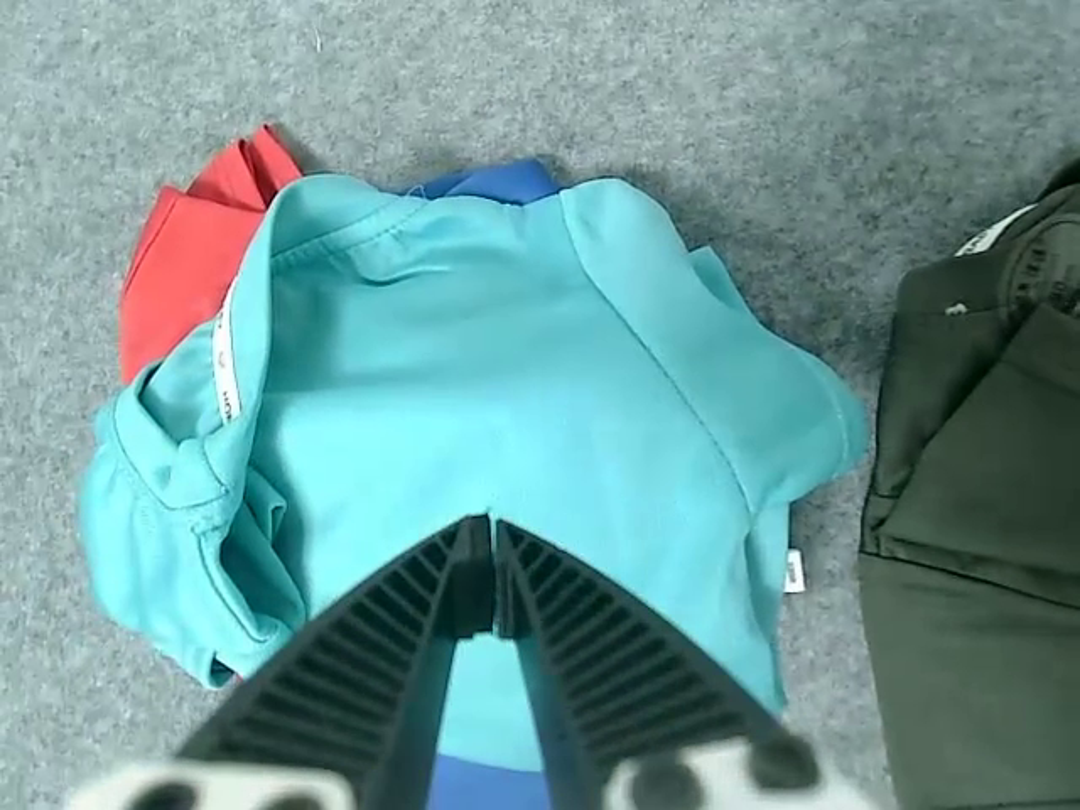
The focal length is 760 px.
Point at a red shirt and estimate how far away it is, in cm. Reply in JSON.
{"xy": [188, 245], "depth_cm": 29.9}
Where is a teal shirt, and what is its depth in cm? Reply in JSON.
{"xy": [507, 370], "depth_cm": 19.9}
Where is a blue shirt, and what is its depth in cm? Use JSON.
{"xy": [490, 178], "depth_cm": 26.9}
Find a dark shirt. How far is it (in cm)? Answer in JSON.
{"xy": [998, 505], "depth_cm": 24.6}
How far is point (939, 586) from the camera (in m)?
0.255
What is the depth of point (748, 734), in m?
0.082
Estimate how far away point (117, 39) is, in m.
0.349
